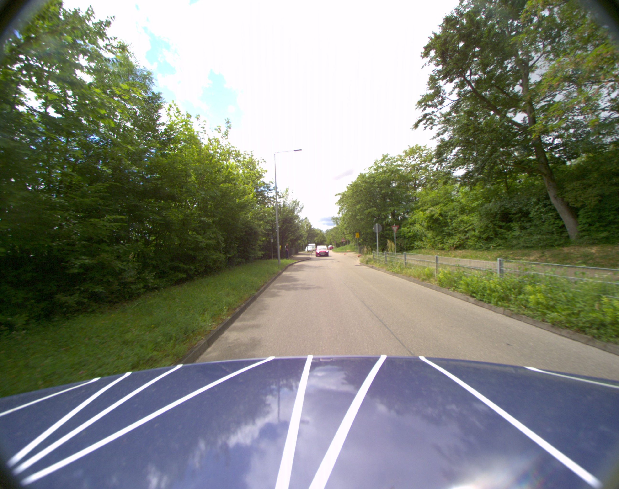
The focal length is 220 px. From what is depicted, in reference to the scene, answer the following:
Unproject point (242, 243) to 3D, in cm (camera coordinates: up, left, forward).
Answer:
(22, 453, 1450)

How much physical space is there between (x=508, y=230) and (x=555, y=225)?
2.63 m

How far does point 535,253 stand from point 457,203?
727cm

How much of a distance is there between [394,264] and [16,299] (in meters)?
11.7

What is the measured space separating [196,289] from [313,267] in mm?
10206

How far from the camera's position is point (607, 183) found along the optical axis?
921 centimetres

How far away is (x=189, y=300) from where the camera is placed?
5.67 meters

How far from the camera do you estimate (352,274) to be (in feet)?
38.6

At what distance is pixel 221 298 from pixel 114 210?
3.35 m

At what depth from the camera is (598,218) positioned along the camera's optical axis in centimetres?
968

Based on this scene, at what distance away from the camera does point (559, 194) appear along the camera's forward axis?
10393 millimetres

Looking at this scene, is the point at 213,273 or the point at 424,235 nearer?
the point at 213,273

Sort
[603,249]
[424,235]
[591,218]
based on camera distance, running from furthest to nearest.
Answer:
[424,235] → [591,218] → [603,249]

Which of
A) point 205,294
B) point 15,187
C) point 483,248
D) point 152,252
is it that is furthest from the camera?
point 483,248

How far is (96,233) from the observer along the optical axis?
4168 mm

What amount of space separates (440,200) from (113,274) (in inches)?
863

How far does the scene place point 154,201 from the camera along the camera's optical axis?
6.35 metres

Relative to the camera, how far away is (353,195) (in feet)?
85.5

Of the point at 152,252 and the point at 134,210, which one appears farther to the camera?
the point at 152,252

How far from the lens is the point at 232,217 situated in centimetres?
1206

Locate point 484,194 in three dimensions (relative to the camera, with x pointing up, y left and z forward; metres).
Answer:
(3.89, -12.82, 16.08)

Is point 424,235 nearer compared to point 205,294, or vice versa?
point 205,294

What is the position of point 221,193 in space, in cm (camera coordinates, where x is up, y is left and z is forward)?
(233, 390, 946)
